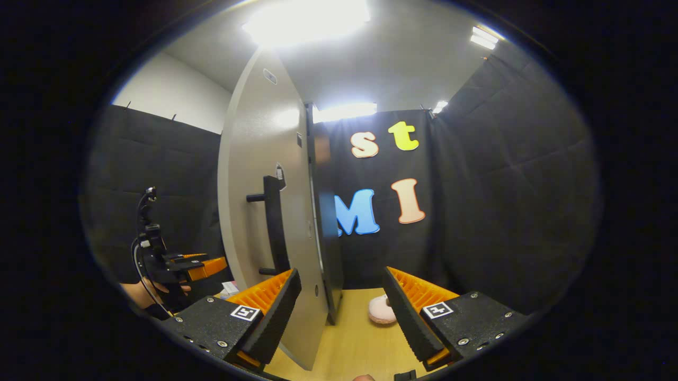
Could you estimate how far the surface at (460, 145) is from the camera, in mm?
Maybe 770 mm.

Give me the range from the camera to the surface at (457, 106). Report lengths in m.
Looks like 0.728 m.

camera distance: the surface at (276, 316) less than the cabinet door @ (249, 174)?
Yes.

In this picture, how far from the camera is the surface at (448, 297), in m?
That's 0.075 m.

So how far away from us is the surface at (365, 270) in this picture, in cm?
About 95.2 cm from the camera.

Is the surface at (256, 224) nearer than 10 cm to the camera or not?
No.

